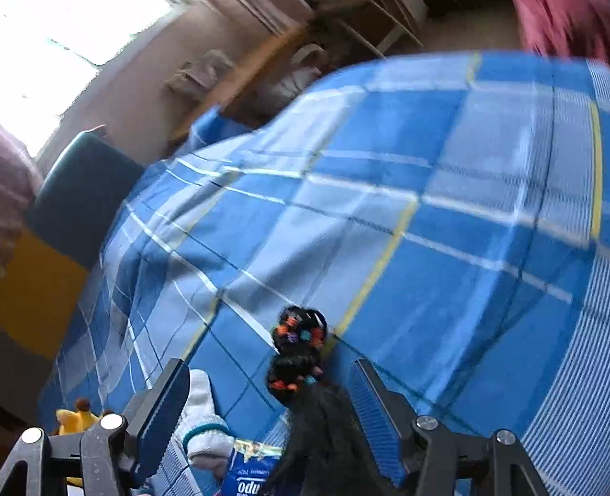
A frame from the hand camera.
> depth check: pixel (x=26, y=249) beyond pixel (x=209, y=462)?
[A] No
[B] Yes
B
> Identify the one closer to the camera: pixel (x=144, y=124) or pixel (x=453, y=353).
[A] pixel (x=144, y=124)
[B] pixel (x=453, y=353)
B
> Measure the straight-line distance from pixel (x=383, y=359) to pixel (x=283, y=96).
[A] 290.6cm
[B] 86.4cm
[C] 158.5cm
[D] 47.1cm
B
